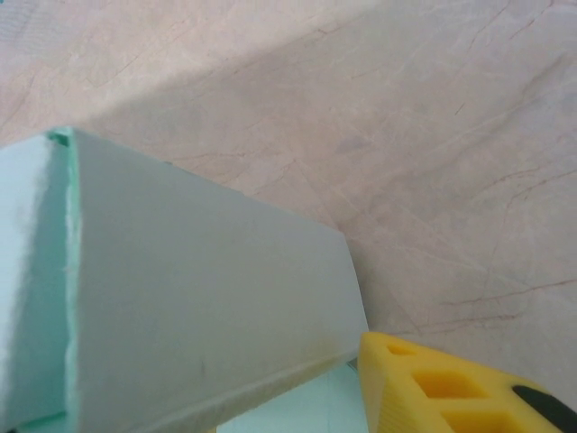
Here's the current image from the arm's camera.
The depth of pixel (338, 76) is 0.156 m.
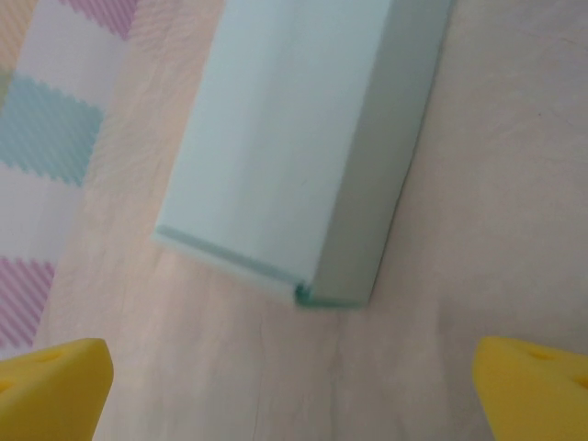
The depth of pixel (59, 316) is 0.333 m.
